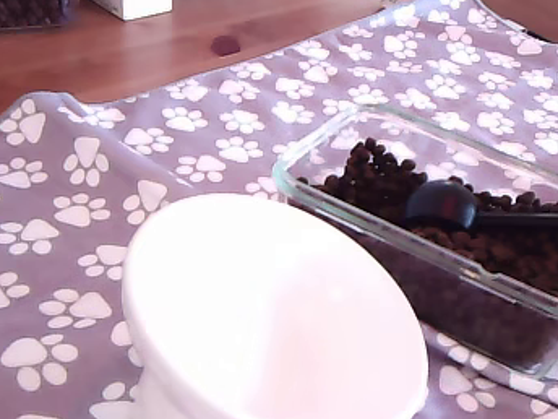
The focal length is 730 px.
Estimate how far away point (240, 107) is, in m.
0.559
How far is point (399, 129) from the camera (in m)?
0.549
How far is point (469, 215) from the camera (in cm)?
40.0
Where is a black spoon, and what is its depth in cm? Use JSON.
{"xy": [442, 203], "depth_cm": 40.1}
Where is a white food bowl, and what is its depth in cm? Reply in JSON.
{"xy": [279, 341], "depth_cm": 32.4}
